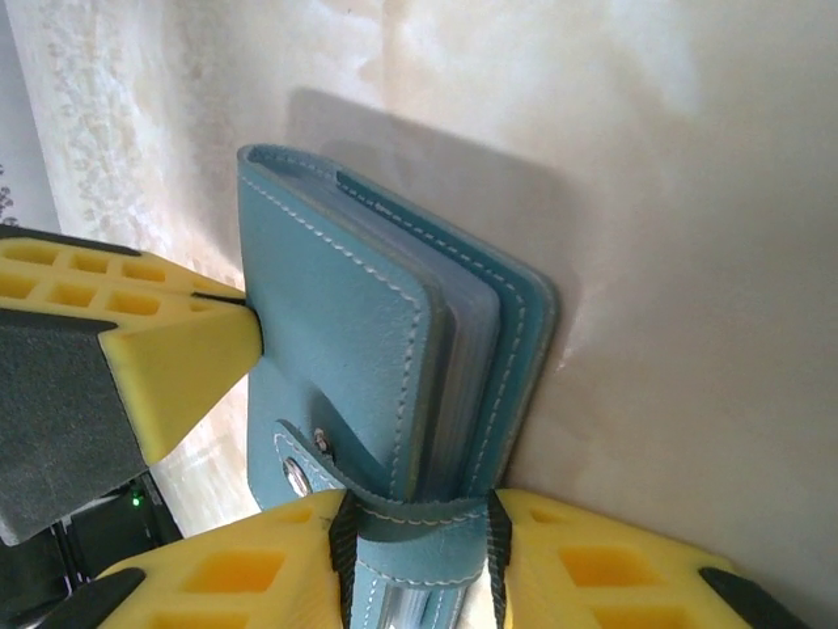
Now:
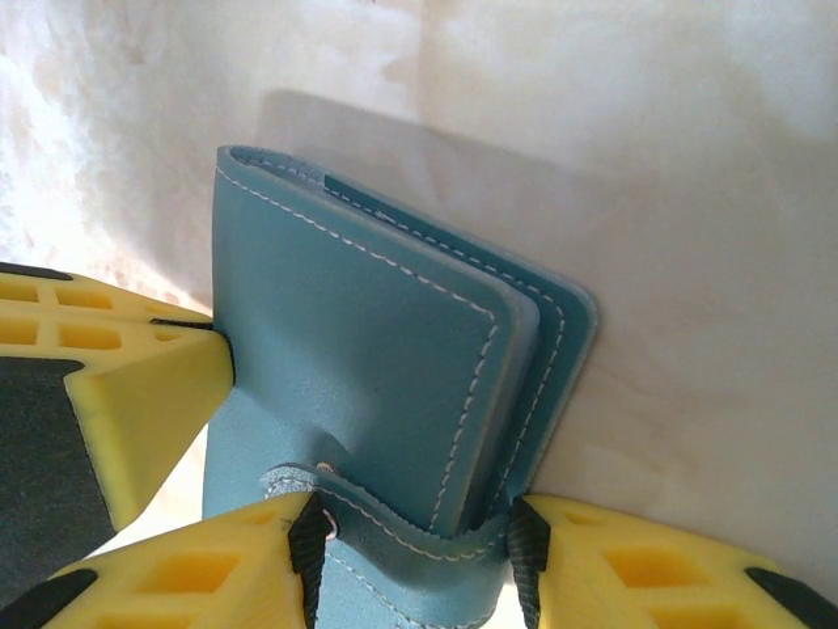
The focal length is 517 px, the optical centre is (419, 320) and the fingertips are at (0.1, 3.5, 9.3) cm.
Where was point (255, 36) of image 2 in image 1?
[271, 50]
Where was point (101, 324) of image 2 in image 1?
[147, 294]
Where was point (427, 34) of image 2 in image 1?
[387, 37]
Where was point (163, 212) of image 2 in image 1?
[221, 204]
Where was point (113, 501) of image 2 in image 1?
[143, 440]
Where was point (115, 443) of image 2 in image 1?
[143, 392]
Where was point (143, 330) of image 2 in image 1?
[181, 301]
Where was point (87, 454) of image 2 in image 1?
[120, 398]
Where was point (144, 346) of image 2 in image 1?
[176, 314]
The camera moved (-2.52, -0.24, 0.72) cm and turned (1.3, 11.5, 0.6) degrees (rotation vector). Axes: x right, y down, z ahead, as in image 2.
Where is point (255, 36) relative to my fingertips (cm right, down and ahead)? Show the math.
Same point in image 1: (271, 50)
Lens distortion: small
Corrected for the turn = (271, 50) rotated by (-1.3, -11.5, -0.6) degrees = (150, 45)
Parallax in x = 150 - 255 = -105 px
Pixels from centre = 150 - 419 = -269 px
Depth = (focal length × move right - pixels from centre × move ahead) / parallax = (517 × (-2.52) - (-269) × 0.72) / (-105) = (-1302.84 - (-193.68)) / (-105) = -1109.16 / (-105) = 10.6 cm
Right of the camera = (x - centre x) × depth / focal length = (255 - 419) × 10.6 / 517 = -3.4 cm
Down from the camera = (y - centre y) × depth / focal length = (36 - 320) × 10.6 / 517 = -5.8 cm
Offset = (right, down, depth) - fingertips = (-3.4, -5.8, 10.6) - (0.1, 3.5, 9.3) = (-3.5, -9.3, 1.3) cm
Would closing now pinch that exact spot? no
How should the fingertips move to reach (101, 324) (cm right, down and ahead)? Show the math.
Same point in image 1: (147, 294)
Lens distortion: small
Corrected for the turn = (147, 294) rotated by (-1.3, -11.5, -0.6) degrees = (-3, 307)
Parallax in x = -3 - 101 = -104 px
Pixels from centre = -3 - 419 = -422 px
Depth = (focal length × move right - pixels from centre × move ahead) / parallax = (517 × (-2.52) - (-422) × 0.72) / (-104) = (-1302.84 - (-303.84)) / (-104) = -999 / (-104) = 9.6 cm
Right of the camera = (x - centre x) × depth / focal length = (101 - 419) × 9.6 / 517 = -5.9 cm
Down from the camera = (y - centre y) × depth / focal length = (324 - 320) × 9.6 / 517 = 0.1 cm
Offset = (right, down, depth) - fingertips = (-5.9, 0.1, 9.6) - (0.1, 3.5, 9.3) = (-6.0, -3.4, 0.3) cm
Would closing now pinch that exact spot? no
